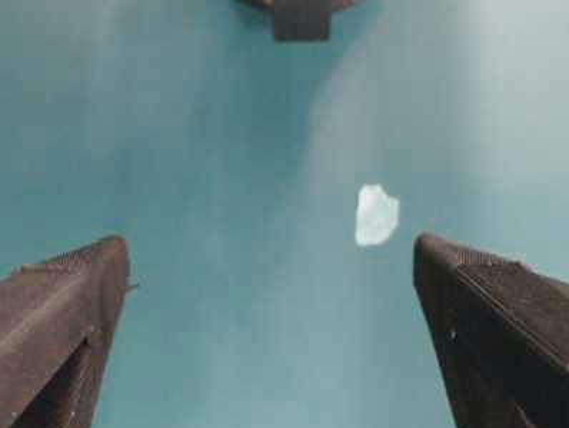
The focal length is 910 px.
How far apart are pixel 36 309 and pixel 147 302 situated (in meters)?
0.157

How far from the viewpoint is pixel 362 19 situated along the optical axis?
11.33 inches

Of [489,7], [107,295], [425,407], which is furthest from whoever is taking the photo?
[489,7]

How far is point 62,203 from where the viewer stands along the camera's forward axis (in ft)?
0.890

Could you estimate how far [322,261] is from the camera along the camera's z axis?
265mm

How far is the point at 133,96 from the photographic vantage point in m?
0.281

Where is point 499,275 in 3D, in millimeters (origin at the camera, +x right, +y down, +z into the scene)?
(29, 8, 122)

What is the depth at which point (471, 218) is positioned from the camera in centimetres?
26.8

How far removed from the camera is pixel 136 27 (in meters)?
0.288

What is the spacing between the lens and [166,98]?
28.1 cm

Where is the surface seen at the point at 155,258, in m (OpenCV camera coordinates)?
(-0.038, 0.013, 0.266)

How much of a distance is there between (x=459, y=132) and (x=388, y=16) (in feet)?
0.146

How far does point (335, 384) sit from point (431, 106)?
8.9 cm

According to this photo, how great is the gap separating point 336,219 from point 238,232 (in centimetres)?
2.9

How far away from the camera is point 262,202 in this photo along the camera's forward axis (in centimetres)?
27.0

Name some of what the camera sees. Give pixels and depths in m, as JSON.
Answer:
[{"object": "small pale scrap", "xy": [375, 215], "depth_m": 0.268}]

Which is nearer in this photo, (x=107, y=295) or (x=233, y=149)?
(x=107, y=295)

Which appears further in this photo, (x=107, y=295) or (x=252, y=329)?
(x=252, y=329)
